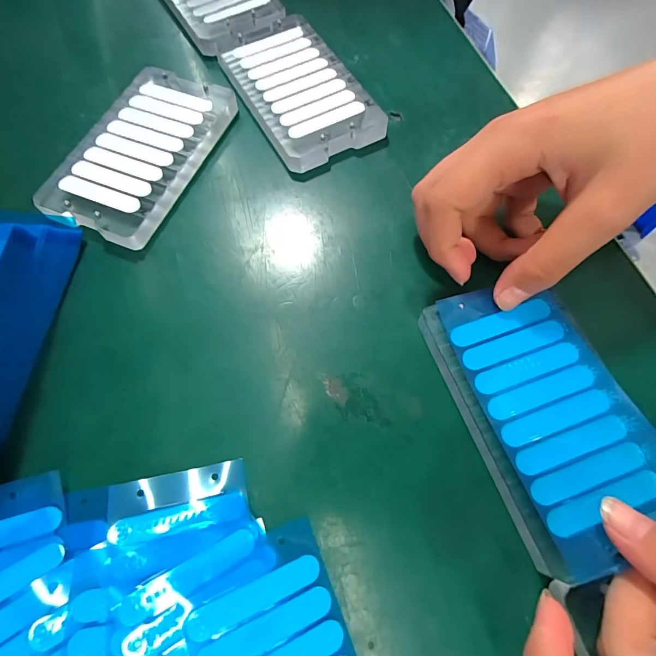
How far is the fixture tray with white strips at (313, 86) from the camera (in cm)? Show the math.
Edge pixels: (273, 22), (357, 150)
True size ≈ 10.1 cm
Apparent size = √((357 - 273)² + (150 - 22)²) = 153 px
Focal length ≈ 390 px
Depth = focal length · true size / apparent size = 390 · 10.1 / 153 = 25.7 cm
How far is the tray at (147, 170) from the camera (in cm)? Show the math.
Edge pixels: (215, 84), (107, 241)
True size ≈ 11.7 cm
Apparent size = √((215 - 107)² + (241 - 84)²) = 191 px
Depth = focal length · true size / apparent size = 390 · 11.7 / 191 = 23.9 cm
